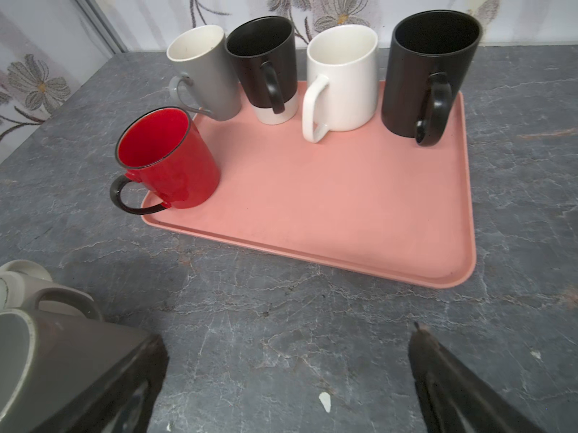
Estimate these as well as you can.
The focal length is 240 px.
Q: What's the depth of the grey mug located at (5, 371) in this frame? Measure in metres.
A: I'd say 0.144 m.
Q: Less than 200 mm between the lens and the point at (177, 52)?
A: No.
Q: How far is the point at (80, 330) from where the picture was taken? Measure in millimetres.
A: Approximately 181 mm.
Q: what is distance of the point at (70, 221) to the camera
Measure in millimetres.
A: About 356 mm.
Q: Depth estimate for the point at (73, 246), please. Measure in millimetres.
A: Estimated at 332 mm.
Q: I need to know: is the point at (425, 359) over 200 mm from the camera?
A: No.
